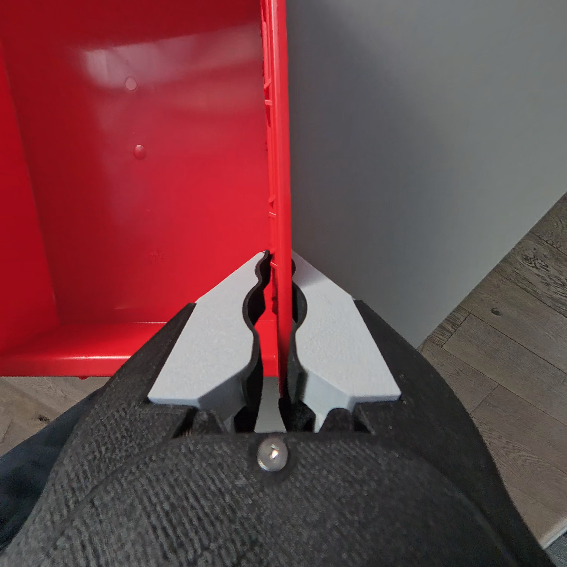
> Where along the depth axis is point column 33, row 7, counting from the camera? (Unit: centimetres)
around 15.8 cm
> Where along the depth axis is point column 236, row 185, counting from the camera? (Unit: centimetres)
around 18.2 cm
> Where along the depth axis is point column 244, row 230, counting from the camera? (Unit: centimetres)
around 19.0 cm
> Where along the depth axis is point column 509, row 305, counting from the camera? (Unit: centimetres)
around 95.6 cm
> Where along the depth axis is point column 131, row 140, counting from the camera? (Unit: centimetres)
around 17.7 cm
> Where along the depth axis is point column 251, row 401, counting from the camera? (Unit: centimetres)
around 7.9 cm
